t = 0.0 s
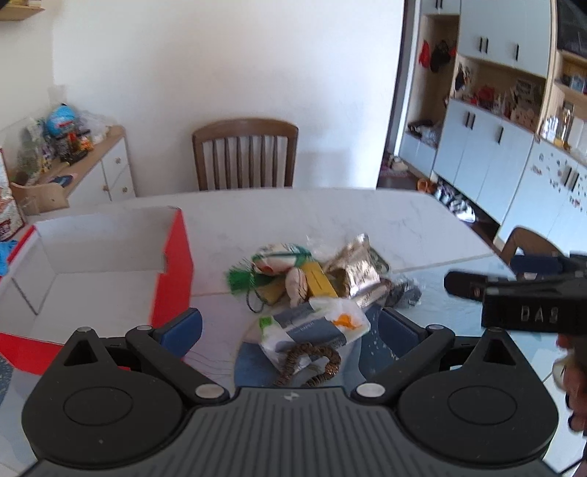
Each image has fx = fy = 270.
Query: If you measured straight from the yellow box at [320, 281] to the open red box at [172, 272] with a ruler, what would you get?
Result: Approximately 188 mm
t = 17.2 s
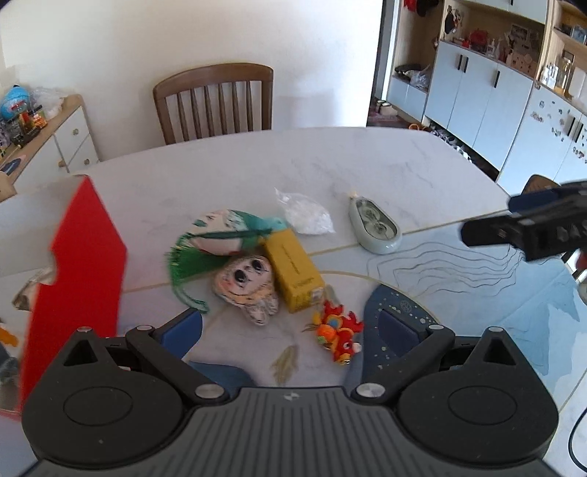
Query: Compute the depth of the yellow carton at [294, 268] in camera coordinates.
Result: Approximately 232 mm
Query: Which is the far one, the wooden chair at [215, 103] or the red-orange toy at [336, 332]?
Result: The wooden chair
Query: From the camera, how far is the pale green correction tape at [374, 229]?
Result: Approximately 295 mm
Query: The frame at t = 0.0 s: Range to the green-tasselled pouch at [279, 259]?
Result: Approximately 353 mm
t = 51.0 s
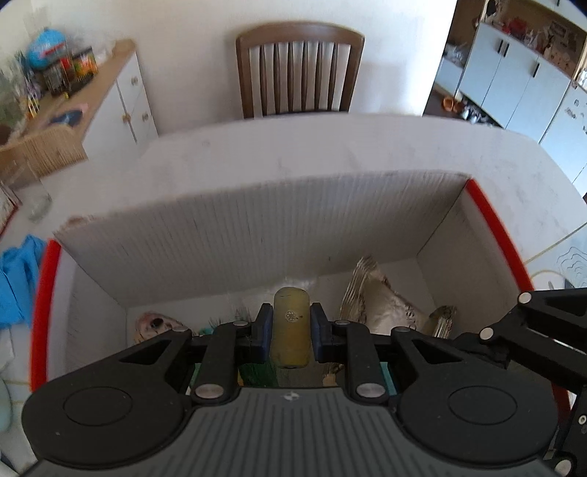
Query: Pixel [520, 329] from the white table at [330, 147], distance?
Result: Approximately 302 mm
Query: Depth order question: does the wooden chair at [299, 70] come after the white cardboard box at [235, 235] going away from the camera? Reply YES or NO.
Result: YES
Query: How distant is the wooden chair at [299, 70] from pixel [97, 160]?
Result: Approximately 799 mm
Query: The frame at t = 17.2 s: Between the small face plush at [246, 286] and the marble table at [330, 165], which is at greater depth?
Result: The marble table
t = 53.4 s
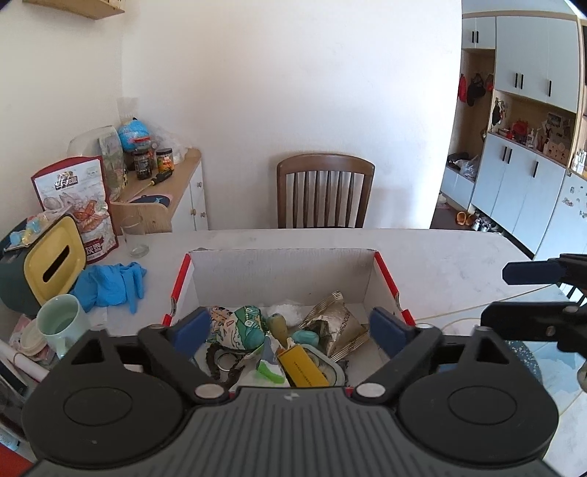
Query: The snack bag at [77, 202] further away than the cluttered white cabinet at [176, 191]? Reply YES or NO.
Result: NO
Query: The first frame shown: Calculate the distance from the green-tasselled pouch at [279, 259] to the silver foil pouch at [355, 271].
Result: Approximately 104 mm
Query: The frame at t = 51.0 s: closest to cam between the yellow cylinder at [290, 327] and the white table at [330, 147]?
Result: The yellow cylinder
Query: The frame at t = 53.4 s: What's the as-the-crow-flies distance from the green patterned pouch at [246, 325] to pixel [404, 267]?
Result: Approximately 374 mm
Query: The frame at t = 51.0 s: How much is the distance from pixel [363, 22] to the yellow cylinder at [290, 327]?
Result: Approximately 1125 mm
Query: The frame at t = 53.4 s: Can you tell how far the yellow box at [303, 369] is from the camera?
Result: Approximately 283 mm
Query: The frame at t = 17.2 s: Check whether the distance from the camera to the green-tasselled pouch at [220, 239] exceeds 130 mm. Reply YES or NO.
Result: YES
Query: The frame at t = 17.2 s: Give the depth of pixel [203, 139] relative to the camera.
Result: Approximately 452 mm
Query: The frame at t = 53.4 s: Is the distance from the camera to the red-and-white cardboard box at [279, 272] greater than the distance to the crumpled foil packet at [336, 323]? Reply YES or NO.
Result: YES
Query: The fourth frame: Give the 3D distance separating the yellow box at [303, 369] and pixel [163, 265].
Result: Approximately 373 mm
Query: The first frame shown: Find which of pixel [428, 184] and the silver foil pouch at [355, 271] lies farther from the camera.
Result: Pixel [428, 184]
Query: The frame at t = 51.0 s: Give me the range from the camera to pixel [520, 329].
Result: Approximately 86 mm
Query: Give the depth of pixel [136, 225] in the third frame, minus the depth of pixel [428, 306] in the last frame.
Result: -310 mm
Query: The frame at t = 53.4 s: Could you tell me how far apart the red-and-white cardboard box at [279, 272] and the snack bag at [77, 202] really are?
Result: Approximately 441 mm
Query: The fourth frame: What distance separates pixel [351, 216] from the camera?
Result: Approximately 1338 mm
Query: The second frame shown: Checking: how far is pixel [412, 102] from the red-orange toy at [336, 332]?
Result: Approximately 2827 mm
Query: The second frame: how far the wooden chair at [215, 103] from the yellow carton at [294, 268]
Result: Approximately 962 mm
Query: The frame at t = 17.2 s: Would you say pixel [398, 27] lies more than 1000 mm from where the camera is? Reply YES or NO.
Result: YES
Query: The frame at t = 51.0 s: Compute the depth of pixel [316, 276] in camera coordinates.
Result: Approximately 230 mm
